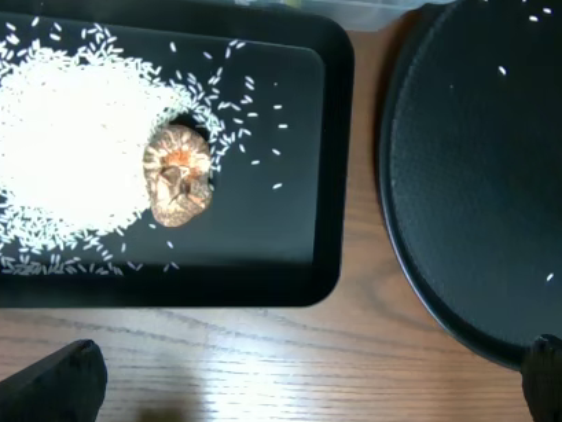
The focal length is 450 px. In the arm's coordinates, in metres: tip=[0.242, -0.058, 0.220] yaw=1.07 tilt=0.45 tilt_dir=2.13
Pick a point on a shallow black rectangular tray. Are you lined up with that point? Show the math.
Shallow black rectangular tray: pixel (259, 253)
Where the gripper would land: (240, 228)
Offset right in the picture ≈ 0.014 m
Offset up in the picture ≈ -0.019 m
Picture right, in the arm's axes = (cos(yaw), sin(yaw)) = (cos(1.07), sin(1.07)) = (0.480, 0.877)
Picture up, in the arm's axes = (-sin(yaw), cos(yaw)) = (-0.877, 0.480)
Move = offset right × picture right + offset up × picture up = 0.014 × (0.480, 0.877) + (-0.019) × (-0.877, 0.480) = (0.023, 0.003) m
Target = tip + move = (0.242, -0.058) + (0.023, 0.003) = (0.265, -0.055) m
Distance to move = √(0.023² + 0.003²) = 0.023 m
Lined up (within 0.02 m)? 0.023 ≥ 0.02, so no
